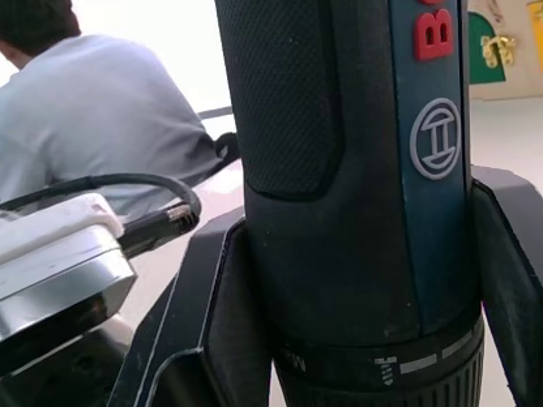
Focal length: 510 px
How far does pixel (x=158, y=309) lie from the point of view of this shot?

0.070 m

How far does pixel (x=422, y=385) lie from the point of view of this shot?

0.080 m

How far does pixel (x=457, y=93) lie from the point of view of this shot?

0.068 m

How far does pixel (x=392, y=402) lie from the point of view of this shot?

0.080 m

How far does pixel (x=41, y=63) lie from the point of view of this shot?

0.957 m

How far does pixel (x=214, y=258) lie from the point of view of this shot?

0.077 m

